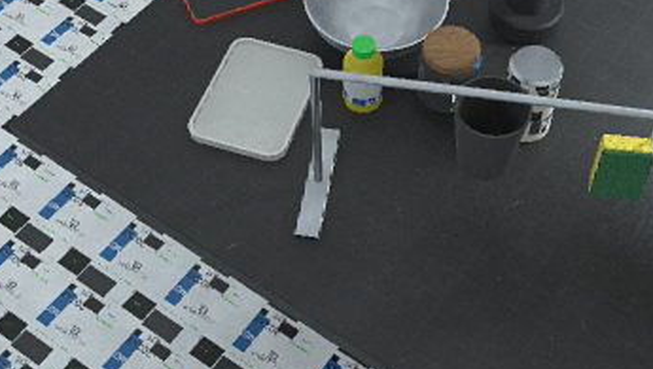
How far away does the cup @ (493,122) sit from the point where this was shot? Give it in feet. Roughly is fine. 4 ft
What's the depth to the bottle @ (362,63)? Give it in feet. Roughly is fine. 4 ft
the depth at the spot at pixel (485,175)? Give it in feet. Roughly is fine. 4 ft
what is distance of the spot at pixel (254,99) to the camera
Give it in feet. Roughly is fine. 5 ft
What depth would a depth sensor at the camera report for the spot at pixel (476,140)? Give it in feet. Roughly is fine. 4 ft
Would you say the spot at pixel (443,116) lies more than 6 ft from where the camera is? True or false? false
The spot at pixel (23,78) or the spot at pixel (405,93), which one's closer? the spot at pixel (405,93)
